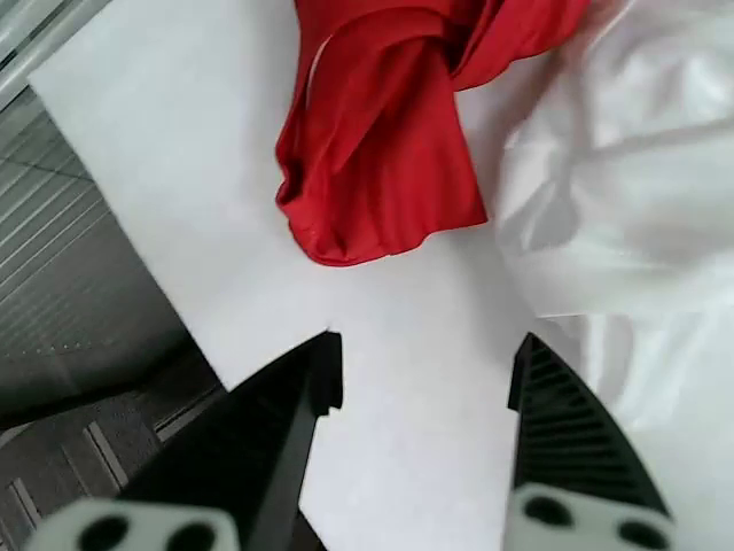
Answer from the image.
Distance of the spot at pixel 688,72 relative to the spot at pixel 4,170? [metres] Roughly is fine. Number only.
0.36

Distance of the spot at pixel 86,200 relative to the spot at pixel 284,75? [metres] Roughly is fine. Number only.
0.25

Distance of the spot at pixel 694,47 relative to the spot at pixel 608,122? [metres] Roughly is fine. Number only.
0.03

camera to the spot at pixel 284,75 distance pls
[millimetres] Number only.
241

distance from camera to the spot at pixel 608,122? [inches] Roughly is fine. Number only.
7

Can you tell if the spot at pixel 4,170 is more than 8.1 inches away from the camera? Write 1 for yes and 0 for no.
1

